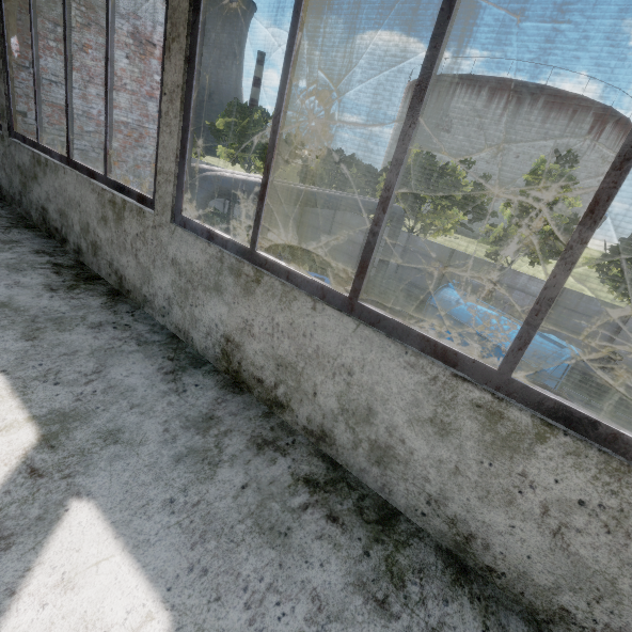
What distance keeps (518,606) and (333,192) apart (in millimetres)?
11677

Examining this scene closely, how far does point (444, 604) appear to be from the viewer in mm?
1360

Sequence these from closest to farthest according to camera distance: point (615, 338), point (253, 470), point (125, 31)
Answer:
point (253, 470), point (125, 31), point (615, 338)

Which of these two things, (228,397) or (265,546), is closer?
(265,546)

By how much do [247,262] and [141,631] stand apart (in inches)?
63.6

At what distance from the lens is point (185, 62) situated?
201 cm

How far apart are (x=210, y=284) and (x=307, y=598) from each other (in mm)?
1712

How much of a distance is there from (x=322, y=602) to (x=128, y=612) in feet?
2.14

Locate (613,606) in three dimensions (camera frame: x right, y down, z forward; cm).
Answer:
(107, 105, 123)

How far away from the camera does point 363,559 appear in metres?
1.44

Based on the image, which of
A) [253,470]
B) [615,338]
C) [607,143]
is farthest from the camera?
[607,143]

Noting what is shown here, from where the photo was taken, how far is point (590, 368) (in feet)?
49.2

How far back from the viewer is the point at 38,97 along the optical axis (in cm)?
333

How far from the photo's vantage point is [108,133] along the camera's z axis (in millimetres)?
2689

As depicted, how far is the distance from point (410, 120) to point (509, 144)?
8652 cm

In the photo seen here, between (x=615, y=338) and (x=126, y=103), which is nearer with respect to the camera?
(x=126, y=103)

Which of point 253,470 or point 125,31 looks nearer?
point 253,470

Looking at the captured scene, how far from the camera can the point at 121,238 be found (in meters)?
2.81

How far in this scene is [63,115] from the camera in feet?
22.3

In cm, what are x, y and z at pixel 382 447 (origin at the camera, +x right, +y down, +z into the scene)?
(33, 65, 169)

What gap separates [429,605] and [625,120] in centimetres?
10200

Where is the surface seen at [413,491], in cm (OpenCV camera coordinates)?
(47, 83, 163)

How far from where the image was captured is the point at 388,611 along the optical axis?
1.29 metres
